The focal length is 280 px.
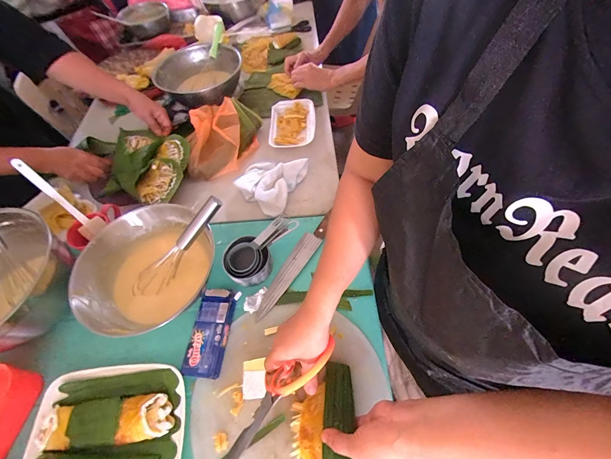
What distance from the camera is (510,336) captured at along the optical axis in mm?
162

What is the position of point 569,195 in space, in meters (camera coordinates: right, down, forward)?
(0.141, -0.018, 0.150)

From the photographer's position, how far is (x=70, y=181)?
2.150ft

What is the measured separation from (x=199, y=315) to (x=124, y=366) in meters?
0.145

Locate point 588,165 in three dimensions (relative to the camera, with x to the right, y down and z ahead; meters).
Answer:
(0.144, -0.033, 0.143)

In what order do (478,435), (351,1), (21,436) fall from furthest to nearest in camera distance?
(351,1) > (21,436) > (478,435)

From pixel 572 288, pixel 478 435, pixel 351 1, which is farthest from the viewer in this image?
pixel 351 1

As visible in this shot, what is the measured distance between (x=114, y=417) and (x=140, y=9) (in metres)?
1.458

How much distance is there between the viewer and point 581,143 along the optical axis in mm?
145

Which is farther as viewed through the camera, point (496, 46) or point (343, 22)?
point (343, 22)

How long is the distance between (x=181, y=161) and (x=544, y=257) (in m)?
0.699

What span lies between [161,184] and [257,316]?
0.375 metres

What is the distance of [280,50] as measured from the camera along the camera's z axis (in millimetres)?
965

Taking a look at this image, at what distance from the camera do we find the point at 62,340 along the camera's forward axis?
52.4cm

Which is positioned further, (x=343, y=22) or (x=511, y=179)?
(x=343, y=22)

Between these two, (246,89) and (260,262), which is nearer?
(260,262)

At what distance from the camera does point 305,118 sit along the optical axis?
0.759 meters

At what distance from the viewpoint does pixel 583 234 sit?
0.525 ft

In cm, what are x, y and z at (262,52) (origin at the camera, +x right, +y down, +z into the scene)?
(-15.2, -62.8, 99.9)

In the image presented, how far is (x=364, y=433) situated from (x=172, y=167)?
0.635 m

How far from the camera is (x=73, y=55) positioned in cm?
68.2

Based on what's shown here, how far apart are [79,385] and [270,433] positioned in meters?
0.332

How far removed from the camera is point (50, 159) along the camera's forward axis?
629 millimetres
